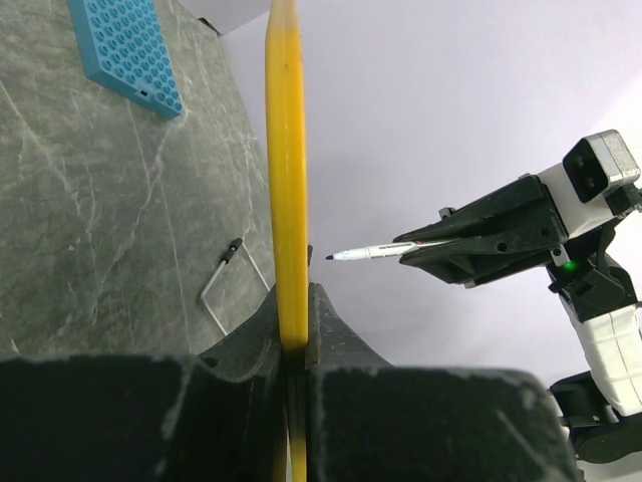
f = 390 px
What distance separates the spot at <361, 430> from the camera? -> 1.2 inches.
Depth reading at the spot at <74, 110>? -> 13.6 inches.
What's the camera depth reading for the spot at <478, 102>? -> 29.0 inches.
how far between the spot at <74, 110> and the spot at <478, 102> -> 26.2 inches.
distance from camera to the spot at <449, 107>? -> 29.4 inches.
